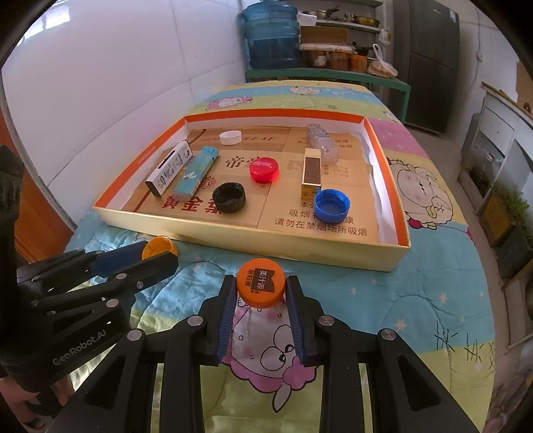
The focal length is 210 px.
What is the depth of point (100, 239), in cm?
18.6
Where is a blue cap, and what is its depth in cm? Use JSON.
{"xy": [332, 203], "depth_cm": 17.4}
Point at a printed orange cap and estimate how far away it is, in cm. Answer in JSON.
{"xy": [260, 278], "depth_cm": 11.8}
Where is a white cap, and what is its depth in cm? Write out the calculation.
Pixel: (230, 137)
Endpoints: (219, 140), (241, 135)
Apparent span = sqrt((241 - 219)**2 + (140 - 135)**2) = 23 px
Real span ~ 3.0 cm
Depth = focal length * real span / apparent span = 210 * 3.0 / 23 = 27.4 cm
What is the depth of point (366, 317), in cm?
11.5
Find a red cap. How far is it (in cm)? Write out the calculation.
Pixel: (263, 169)
Endpoints: (249, 172), (278, 168)
Apparent span = sqrt((278 - 249)**2 + (172 - 168)**2) = 29 px
Real span ~ 2.9 cm
Depth = focal length * real span / apparent span = 210 * 2.9 / 29 = 21.0 cm
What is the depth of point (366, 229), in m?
0.158
